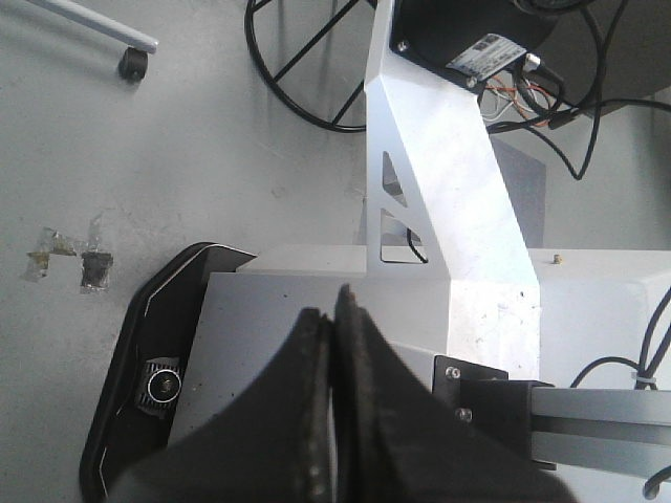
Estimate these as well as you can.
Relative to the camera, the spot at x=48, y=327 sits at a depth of 92.8 cm.
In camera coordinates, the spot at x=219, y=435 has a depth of 6.8 cm.
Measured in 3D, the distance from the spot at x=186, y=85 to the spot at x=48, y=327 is 59.5 cm.
